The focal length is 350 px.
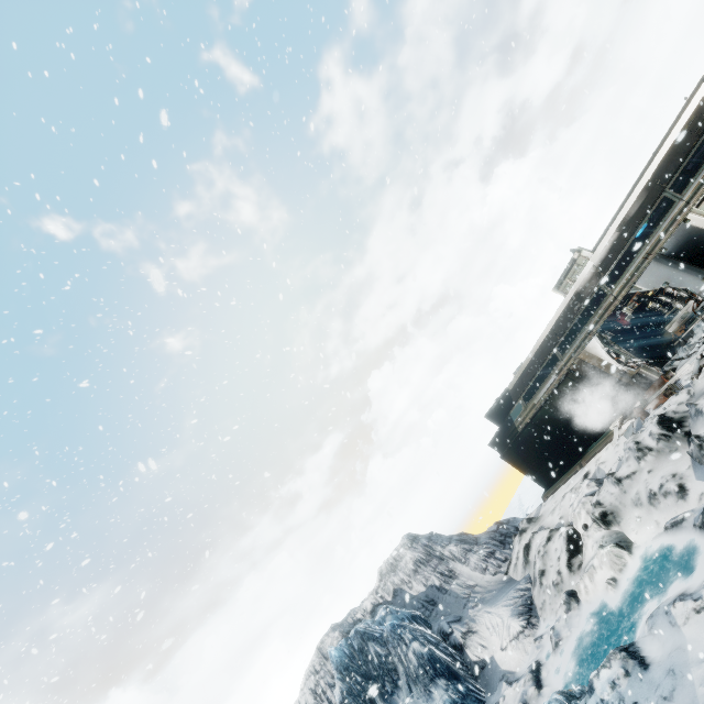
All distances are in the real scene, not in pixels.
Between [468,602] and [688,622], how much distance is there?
11.9m

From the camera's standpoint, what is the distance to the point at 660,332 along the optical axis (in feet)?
59.6

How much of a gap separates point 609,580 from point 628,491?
2807 millimetres

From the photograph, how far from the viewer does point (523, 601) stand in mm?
13938

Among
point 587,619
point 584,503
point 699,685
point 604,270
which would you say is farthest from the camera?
point 604,270

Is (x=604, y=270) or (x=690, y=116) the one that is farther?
(x=604, y=270)

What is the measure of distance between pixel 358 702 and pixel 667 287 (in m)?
20.0

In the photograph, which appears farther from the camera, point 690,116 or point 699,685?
point 690,116

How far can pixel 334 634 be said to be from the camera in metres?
19.9

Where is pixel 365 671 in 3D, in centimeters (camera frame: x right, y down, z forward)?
(62, 1452, 1600)

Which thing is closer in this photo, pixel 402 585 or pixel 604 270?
pixel 604 270

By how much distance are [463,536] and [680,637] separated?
1548 centimetres

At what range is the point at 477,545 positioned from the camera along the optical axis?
1948cm

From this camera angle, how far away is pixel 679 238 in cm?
1139

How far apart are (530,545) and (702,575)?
9.01m

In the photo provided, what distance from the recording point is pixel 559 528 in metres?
14.0

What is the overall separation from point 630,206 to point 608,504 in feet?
37.6

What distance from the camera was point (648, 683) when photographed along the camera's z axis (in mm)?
6770

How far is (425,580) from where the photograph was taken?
754 inches

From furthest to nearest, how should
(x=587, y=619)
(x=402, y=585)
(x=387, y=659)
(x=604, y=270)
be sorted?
1. (x=402, y=585)
2. (x=387, y=659)
3. (x=604, y=270)
4. (x=587, y=619)

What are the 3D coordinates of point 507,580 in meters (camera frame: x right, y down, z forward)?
(7.38, 10.82, 16.69)

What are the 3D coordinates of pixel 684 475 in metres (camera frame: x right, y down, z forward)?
(9.03, 3.36, 9.55)

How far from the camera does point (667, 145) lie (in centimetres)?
1270
